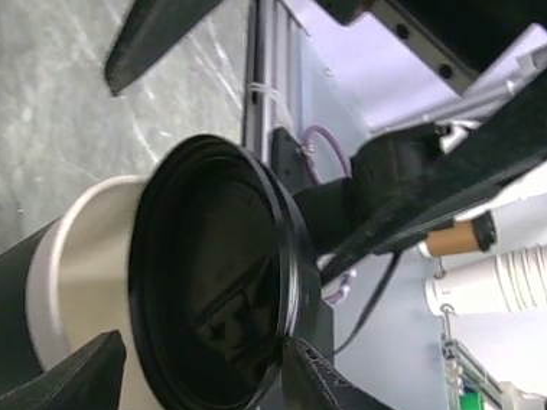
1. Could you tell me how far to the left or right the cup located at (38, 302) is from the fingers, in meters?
left by 0.048m
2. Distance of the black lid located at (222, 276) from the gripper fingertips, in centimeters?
3.6cm
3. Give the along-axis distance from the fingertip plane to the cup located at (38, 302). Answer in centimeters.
1.7cm
